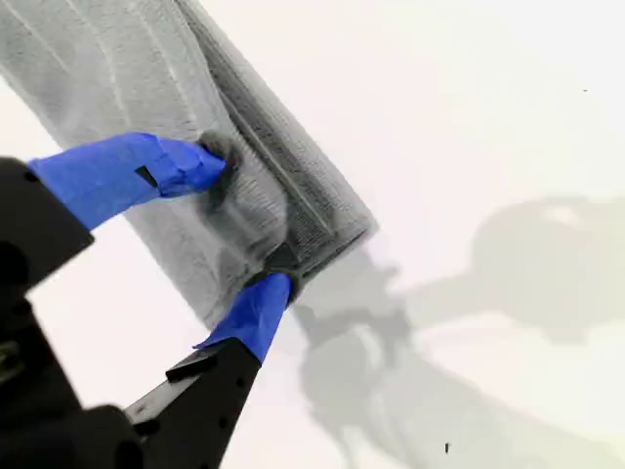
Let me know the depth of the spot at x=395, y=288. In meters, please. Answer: approximately 0.198 m
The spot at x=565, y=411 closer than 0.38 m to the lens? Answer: yes
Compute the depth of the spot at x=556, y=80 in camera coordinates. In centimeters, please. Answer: approximately 15.2 cm
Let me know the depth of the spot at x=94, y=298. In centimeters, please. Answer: approximately 24.0 cm
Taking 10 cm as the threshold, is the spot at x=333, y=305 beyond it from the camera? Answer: yes
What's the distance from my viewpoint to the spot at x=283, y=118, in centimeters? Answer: approximately 18.3 cm
